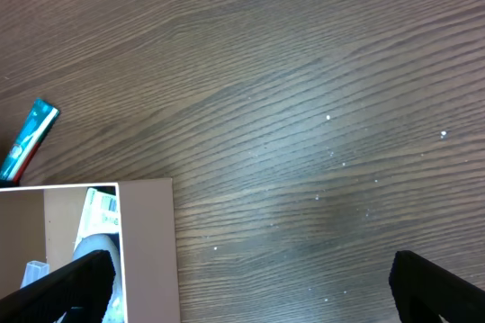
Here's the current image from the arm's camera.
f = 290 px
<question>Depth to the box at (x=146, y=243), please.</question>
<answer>28.5 centimetres</answer>
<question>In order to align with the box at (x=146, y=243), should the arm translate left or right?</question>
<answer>left</answer>
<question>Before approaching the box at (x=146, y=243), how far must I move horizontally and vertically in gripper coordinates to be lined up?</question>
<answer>left by 10.0 centimetres, down by 12.1 centimetres</answer>
